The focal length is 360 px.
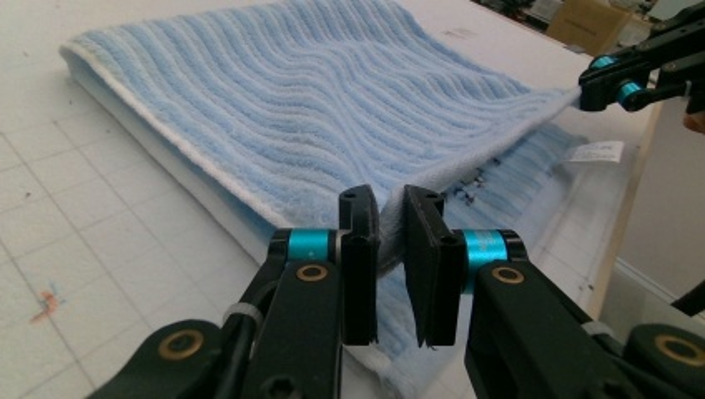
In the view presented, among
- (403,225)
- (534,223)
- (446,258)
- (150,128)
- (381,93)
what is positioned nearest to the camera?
(446,258)

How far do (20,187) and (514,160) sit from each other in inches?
10.41

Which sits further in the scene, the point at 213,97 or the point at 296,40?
the point at 296,40

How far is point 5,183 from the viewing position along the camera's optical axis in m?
0.145

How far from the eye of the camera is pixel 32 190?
146 mm

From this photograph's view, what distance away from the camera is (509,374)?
65mm

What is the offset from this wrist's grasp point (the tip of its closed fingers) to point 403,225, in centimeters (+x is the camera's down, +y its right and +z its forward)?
(0.0, 0.5, -1.0)

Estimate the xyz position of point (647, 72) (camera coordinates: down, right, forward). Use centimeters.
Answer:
(-8.4, 19.5, 23.7)

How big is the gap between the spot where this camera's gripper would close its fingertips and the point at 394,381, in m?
0.055

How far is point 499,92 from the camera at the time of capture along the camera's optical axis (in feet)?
0.888

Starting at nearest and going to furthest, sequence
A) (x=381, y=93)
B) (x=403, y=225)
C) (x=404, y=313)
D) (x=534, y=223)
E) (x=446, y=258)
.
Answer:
(x=446, y=258), (x=403, y=225), (x=404, y=313), (x=534, y=223), (x=381, y=93)

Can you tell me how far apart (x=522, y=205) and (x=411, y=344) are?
4.78 inches

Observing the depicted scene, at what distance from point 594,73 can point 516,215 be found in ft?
0.420

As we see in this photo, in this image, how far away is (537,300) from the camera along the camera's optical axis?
0.063m

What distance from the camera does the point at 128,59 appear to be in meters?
0.188

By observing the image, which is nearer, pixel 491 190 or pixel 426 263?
pixel 426 263

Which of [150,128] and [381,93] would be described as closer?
[150,128]

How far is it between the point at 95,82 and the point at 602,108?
316 millimetres

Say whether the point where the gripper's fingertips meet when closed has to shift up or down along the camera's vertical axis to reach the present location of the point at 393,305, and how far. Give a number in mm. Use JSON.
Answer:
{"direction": "down", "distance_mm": 31}

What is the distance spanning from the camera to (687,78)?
22.4 centimetres

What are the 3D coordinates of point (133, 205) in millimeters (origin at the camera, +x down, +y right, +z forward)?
(2, -92, 151)

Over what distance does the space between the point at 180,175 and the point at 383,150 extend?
0.104 m

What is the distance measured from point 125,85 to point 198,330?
0.169m

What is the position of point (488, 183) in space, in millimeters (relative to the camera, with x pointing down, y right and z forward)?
(-10, 82, 218)

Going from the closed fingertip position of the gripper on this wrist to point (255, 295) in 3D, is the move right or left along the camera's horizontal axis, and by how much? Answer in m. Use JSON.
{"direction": "left", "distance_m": 0.029}

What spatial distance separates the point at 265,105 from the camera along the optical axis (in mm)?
205

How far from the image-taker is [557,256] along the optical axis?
0.188m
